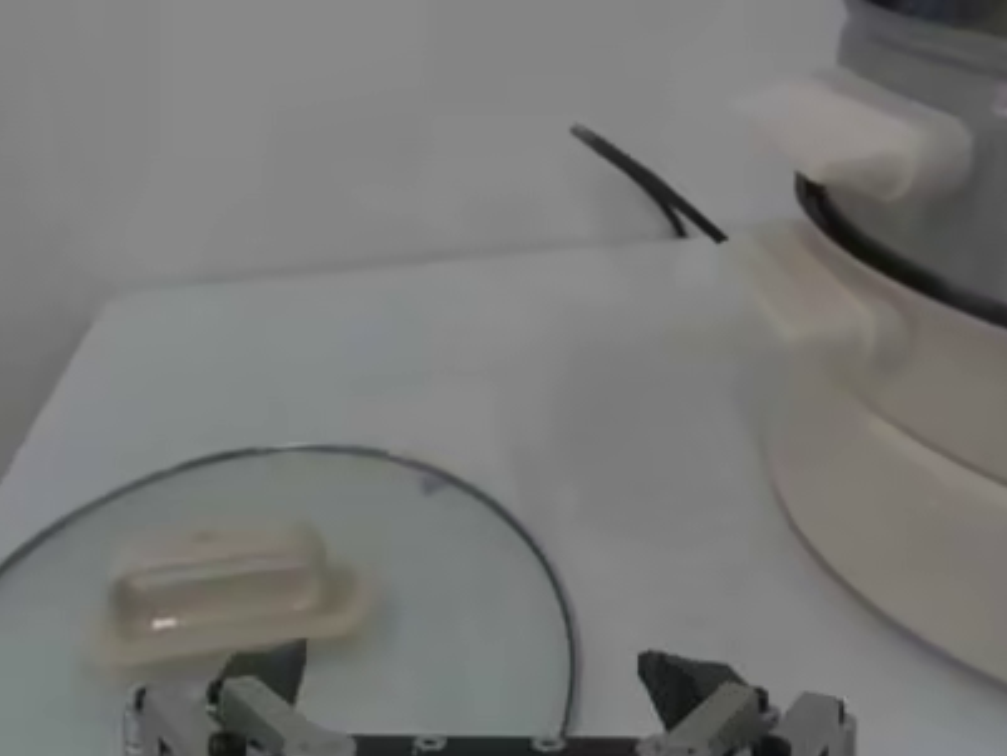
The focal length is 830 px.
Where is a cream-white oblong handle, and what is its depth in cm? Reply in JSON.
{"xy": [870, 144], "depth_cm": 24.6}
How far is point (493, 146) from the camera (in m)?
0.600
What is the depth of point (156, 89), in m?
0.561
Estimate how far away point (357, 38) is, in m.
0.550
